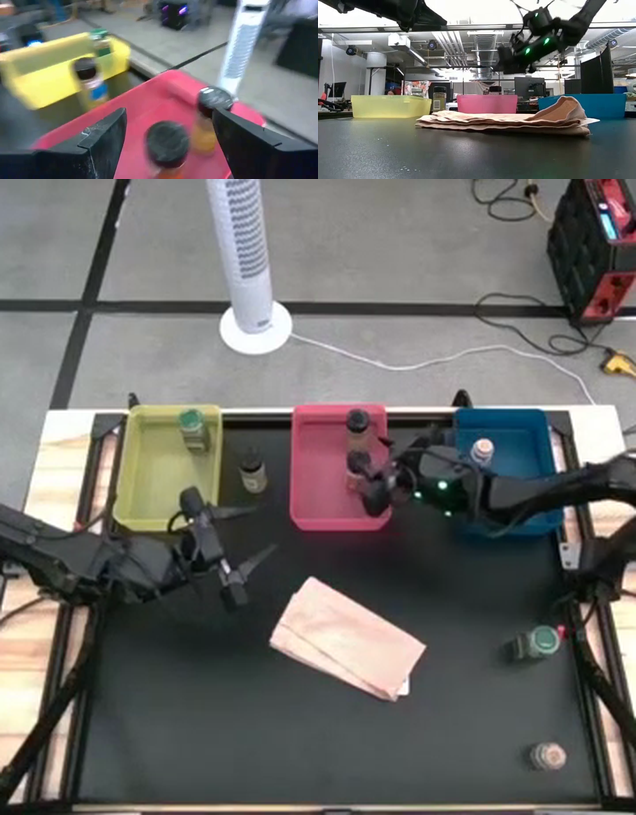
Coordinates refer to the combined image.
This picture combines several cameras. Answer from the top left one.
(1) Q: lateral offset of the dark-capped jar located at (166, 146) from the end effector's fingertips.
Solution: Left 0.2 centimetres
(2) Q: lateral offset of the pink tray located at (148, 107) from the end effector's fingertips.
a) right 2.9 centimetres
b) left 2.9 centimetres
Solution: b)
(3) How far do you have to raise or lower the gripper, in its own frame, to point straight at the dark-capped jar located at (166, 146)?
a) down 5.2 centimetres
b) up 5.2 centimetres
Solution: a)
